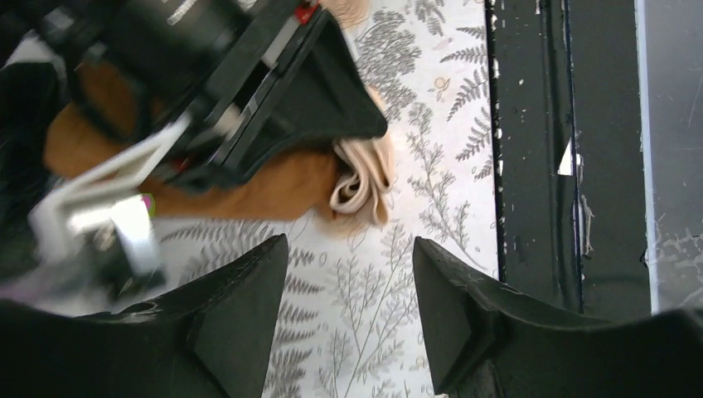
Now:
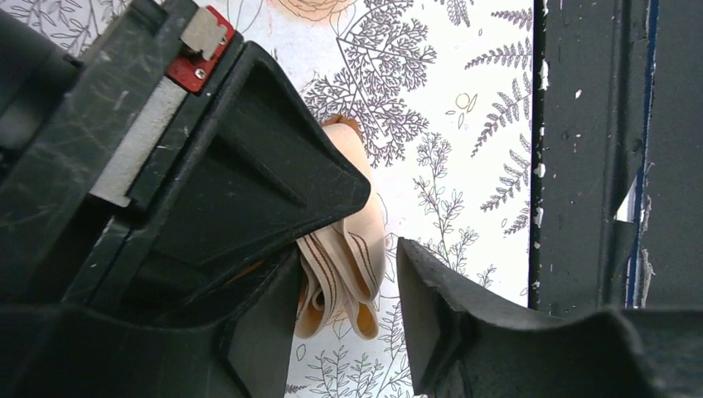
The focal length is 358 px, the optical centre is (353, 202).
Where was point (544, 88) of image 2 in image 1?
[496, 77]
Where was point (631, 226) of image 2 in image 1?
[571, 178]
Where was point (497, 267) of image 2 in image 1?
[471, 203]
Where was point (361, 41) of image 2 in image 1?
[371, 42]
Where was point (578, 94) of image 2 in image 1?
[521, 82]
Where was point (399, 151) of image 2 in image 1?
[396, 114]
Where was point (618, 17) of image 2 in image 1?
[544, 34]
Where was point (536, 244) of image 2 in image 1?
[500, 188]
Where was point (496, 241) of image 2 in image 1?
[469, 184]
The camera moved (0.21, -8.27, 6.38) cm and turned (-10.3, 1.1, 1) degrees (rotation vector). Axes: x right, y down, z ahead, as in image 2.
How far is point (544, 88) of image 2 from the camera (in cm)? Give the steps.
Match in image 1: (496, 77)
Lens distortion: small
Corrected for the turn = (496, 77) rotated by (10.3, -1.1, -1) degrees = (497, -2)
Shift in y = -2 - 88 = -90 px
Pixels from centre = -2 - 202 = -204 px
Depth = (focal length · move down - pixels from centre · move ahead) / shift = (358 · (-8.27) - (-204) · 6.38) / (-90) = (-2960.66 - (-1301.52)) / (-90) = -1659.14 / (-90) = 18.4 cm
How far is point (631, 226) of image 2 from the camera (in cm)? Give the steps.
Match in image 1: (571, 178)
Lens distortion: small
Corrected for the turn = (571, 178) rotated by (10.3, -1.1, -1) degrees = (567, 109)
Shift in y = 109 - 226 = -117 px
Pixels from centre = 109 - 202 = -93 px
Depth = (focal length · move down - pixels from centre · move ahead) / shift = (358 · (-8.27) - (-93) · 6.38) / (-117) = (-2960.66 - (-593.34)) / (-117) = -2367.32 / (-117) = 20.2 cm
